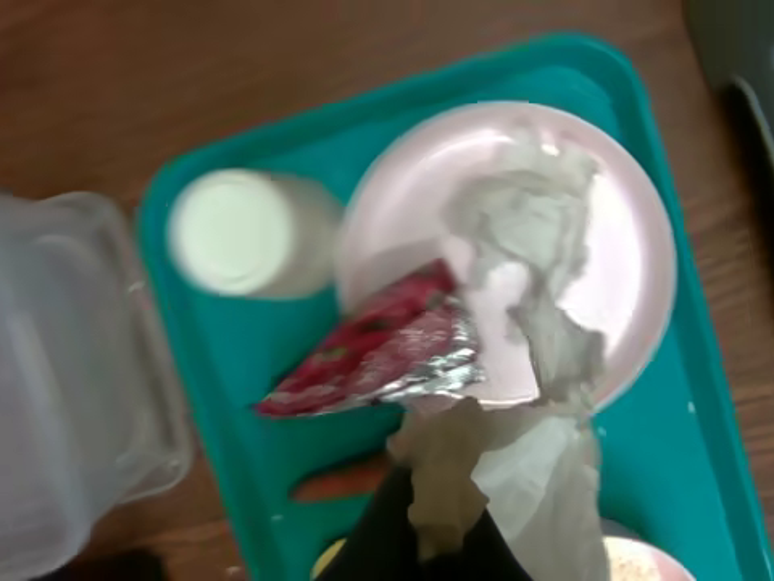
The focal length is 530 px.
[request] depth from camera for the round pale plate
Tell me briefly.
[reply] 296 mm from the camera.
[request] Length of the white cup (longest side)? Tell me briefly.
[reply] around 81 mm
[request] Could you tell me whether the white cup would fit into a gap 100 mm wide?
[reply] yes
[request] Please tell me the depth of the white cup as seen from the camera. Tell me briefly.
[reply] 232 mm, roughly.
